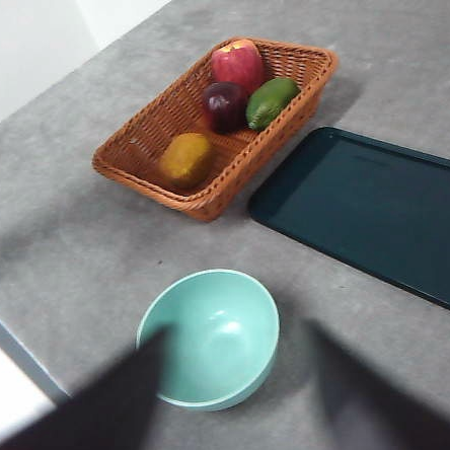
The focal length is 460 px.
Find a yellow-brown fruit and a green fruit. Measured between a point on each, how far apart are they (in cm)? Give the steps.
Yellow-brown fruit: pixel (188, 158), depth ≈ 51.6 cm
Green fruit: pixel (270, 100), depth ≈ 54.5 cm
Difference across the image ≈ 12.0 cm
Depth difference = 54.5 − 51.6 = 2.9 cm
Total distance = √(difference across the image² + depth difference²) = √(12.0² + 2.9²) = 12.3 cm
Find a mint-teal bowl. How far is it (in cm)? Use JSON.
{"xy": [212, 338], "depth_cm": 41.6}
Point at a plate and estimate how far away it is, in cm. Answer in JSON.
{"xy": [400, 216], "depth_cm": 45.6}
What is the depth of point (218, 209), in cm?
50.7
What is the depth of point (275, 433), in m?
0.358
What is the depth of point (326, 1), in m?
0.781
